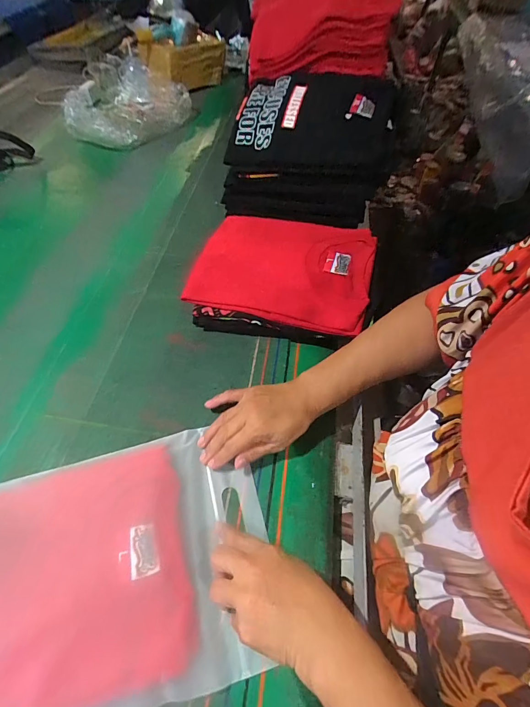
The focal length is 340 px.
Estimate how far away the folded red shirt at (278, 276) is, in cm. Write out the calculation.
Endpoints: (194, 262), (370, 286)
Physical size ≈ 28.4 cm
Size in the image = sqrt((370 - 194)^2 + (286 - 262)^2) = 178 px
Distance from the camera = focal length * physical size / size in the image = 340 * 28.4 / 178 = 54.2 cm
